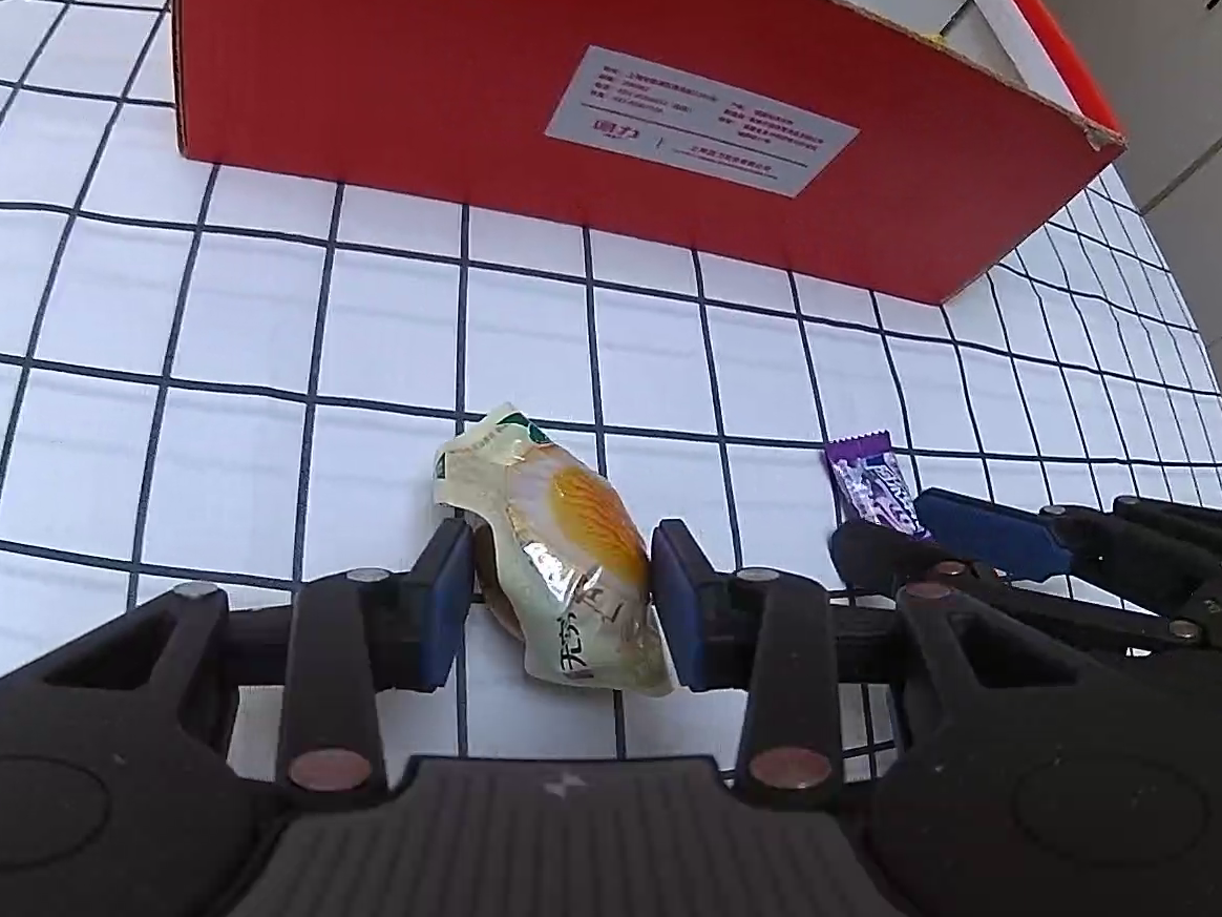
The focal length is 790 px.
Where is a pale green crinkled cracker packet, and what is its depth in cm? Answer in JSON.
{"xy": [572, 571], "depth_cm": 14.3}
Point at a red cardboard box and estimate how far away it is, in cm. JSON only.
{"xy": [386, 22], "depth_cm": 17.1}
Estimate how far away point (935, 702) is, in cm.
7.0
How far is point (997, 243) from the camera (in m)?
0.251
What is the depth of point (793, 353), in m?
0.253
